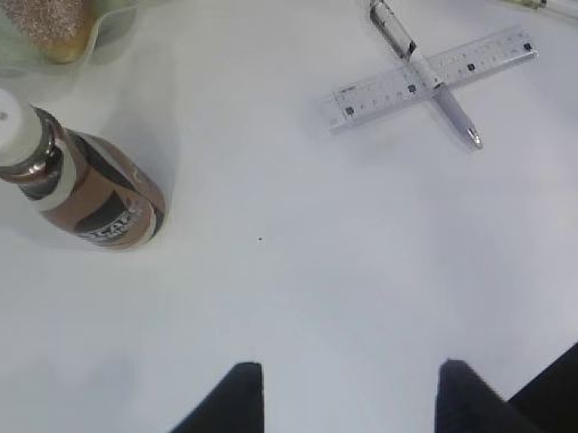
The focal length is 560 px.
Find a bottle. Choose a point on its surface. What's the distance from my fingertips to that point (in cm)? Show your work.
Where the fingertips would meet: at (349, 401), depth: about 12.0 cm
Bottle: at (84, 186), depth: about 29.3 cm
Ahead = object depth - fingertip depth = 29.3 - 12.0 = 17.3 cm
Right of the fingertips: about -13.4 cm
Down from the fingertips: about -6.6 cm
Total distance = sqrt(ahead^2 + right^2 + down^2) = sqrt(17.3^2 + (-13.4)^2 + (-6.6)^2) = 22.9 cm
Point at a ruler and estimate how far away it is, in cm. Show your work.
Position in the image: (360, 102)
Edges: (323, 115), (531, 42)
Apparent size = sqrt((531 - 323)^2 + (115 - 42)^2) = 220 px
True size: about 16.8 cm
Distance = focal length * true size / apparent size = 560 * 16.8 / 220 = 42.8 cm
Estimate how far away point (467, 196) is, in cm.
40.5
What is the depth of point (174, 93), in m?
0.415
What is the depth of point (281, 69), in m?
0.419
